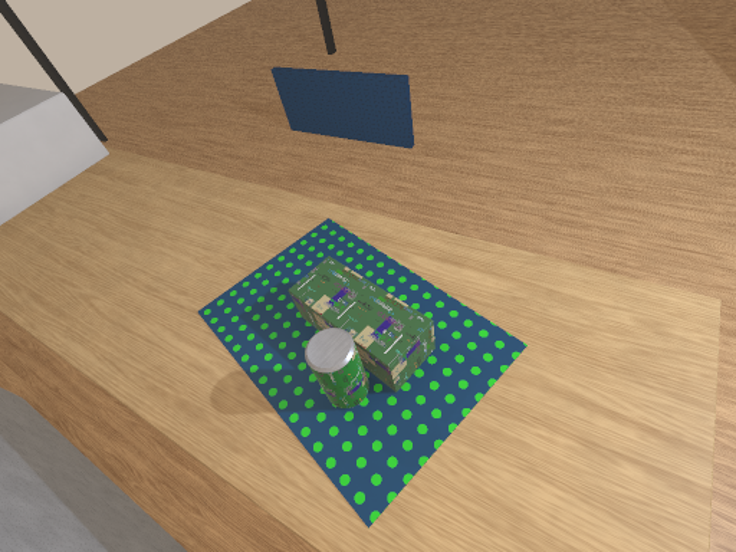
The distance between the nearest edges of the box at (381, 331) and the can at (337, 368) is 0.008m.
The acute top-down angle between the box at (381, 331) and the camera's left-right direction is 43 deg.
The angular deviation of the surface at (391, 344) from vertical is 90 deg.
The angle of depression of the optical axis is 48 deg.
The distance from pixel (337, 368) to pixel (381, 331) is 0.099m.
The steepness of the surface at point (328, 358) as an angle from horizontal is 0 deg.
